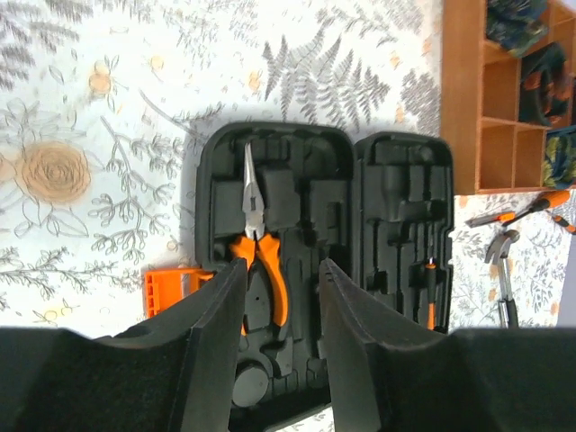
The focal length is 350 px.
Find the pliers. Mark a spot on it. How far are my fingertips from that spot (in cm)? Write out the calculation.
Where the fingertips would meet: pixel (281, 265), depth ≈ 14.9 cm
Pliers: pixel (258, 245), depth ≈ 27.7 cm
Forward = object depth − fingertip depth = 27.7 − 14.9 = 12.8 cm
Right of the fingertips ≈ -2.1 cm
Down from the fingertips ≈ 0.0 cm
Distance = √(forward² + right² + down²) = √(12.8² + (-2.1)² + 0.0²) = 13.0 cm
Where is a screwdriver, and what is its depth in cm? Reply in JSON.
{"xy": [549, 200], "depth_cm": 58.6}
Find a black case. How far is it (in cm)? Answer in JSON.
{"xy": [363, 204], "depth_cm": 32.6}
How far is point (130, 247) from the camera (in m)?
0.249
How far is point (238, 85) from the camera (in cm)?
28.3
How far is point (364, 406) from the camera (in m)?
0.070
